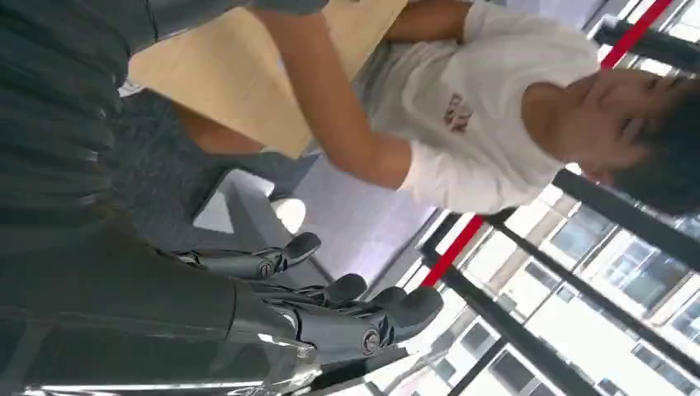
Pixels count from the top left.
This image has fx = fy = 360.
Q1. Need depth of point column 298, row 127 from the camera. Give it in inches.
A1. 26.0 in

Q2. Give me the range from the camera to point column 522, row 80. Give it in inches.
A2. 23.1 in

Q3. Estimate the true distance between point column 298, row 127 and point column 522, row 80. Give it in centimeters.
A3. 39.4 cm

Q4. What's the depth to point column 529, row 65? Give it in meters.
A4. 0.586 m

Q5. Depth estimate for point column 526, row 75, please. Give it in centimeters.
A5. 58.6 cm

